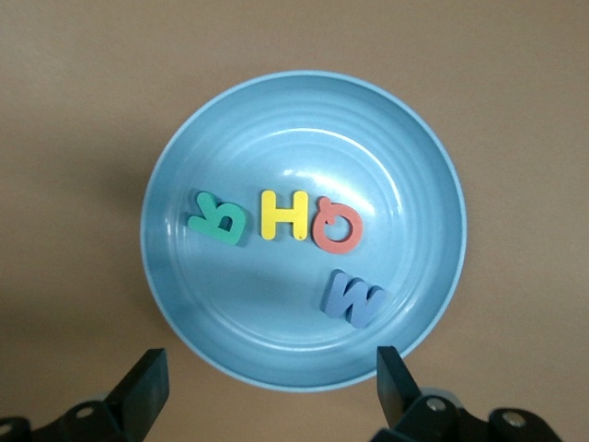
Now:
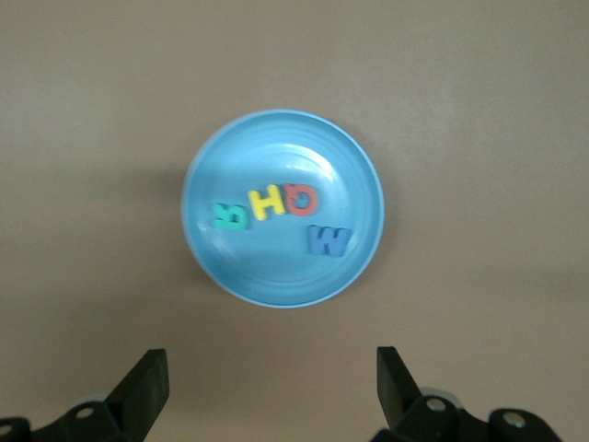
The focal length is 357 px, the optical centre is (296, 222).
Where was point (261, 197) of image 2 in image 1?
[279, 205]
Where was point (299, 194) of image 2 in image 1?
[337, 219]
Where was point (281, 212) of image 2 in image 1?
[300, 236]
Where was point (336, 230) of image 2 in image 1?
[371, 288]
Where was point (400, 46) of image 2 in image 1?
[546, 60]
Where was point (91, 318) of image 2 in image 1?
out of view
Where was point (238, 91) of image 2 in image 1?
[298, 35]
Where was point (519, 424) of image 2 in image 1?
on the gripper
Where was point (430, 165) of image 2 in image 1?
[525, 237]
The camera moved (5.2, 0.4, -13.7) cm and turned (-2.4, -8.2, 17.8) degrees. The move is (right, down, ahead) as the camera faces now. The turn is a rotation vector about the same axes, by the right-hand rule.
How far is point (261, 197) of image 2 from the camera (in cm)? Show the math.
Same point in image 1: (279, 205)
Lens distortion: small
With the camera's turn undone = (279, 205) rotated by (2.4, 8.2, -17.8) degrees = (323, 188)
Shift in x = 323 − 261 = 62 px
Pixels from centre = 323 − 296 = 27 px
Depth = (focal length × move right − pixels from centre × move ahead) / shift = (357 × 5.2 − 27 × (-13.7)) / 62 = (1856.4 − (-369.9)) / 62 = 2226.3 / 62 = 35.9 cm
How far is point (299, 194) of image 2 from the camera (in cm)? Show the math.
Same point in image 1: (337, 219)
Lens distortion: small
With the camera's turn undone = (337, 219) rotated by (2.4, 8.2, -17.8) degrees = (384, 183)
Shift in x = 384 − 299 = 85 px
Pixels from centre = 384 − 296 = 88 px
Depth = (focal length × move right − pixels from centre × move ahead) / shift = (357 × 5.2 − 88 × (-13.7)) / 85 = (1856.4 − (-1205.6)) / 85 = 3062 / 85 = 36.0 cm
